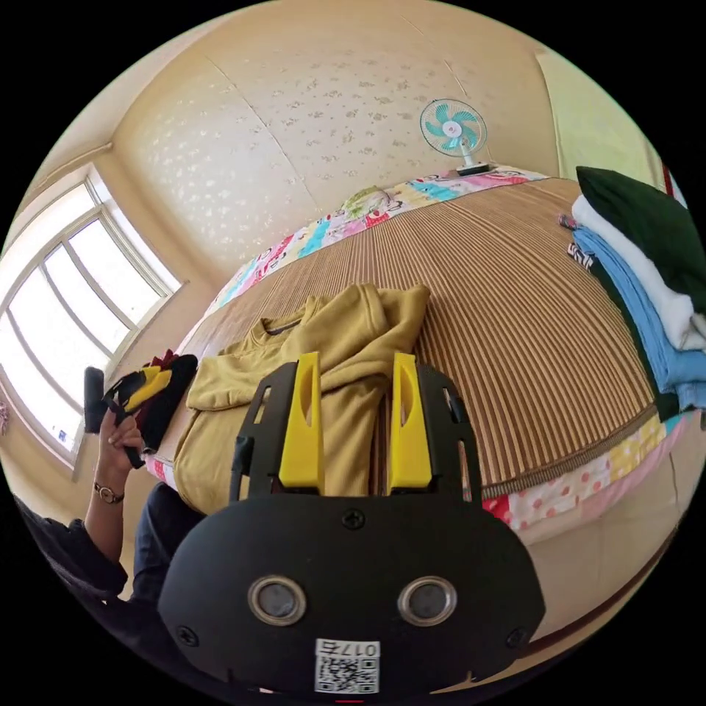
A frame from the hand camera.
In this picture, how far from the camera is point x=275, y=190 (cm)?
about 136.0 cm
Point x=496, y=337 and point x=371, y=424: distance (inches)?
about 8.2 in
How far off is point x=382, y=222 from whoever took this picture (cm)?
about 79.8 cm
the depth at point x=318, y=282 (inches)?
about 26.1 in
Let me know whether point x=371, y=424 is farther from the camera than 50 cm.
no
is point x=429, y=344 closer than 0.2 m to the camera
no
